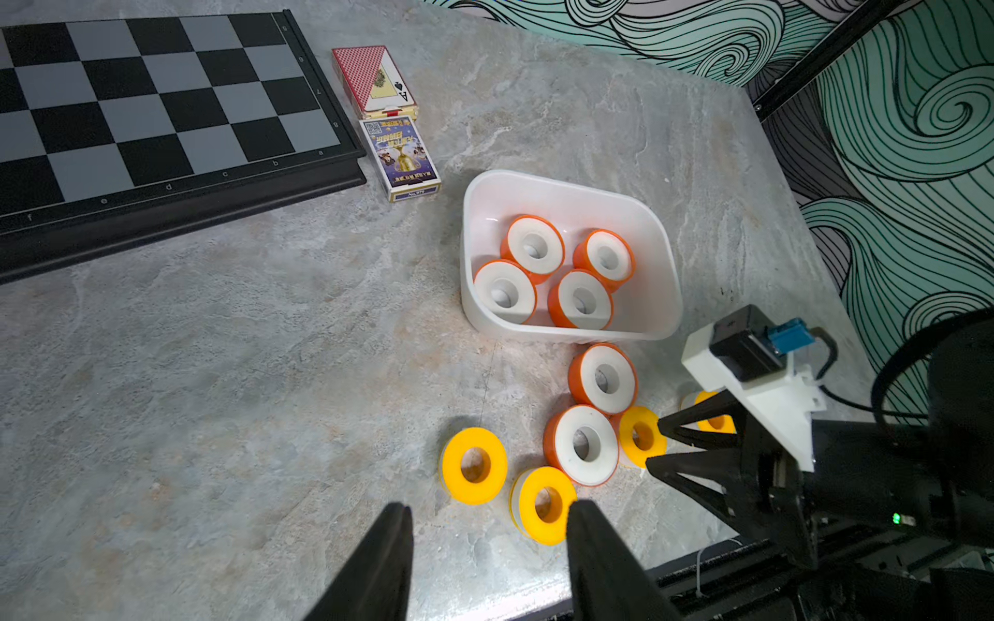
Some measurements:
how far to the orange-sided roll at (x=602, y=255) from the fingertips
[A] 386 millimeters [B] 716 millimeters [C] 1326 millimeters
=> A
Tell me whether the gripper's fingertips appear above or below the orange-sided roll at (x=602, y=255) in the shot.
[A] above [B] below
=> B
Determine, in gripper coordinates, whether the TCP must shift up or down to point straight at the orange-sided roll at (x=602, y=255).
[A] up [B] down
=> B
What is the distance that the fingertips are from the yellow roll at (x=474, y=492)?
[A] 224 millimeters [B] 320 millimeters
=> A
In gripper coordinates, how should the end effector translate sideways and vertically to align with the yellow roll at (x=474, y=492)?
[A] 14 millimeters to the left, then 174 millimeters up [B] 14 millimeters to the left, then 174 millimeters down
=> B
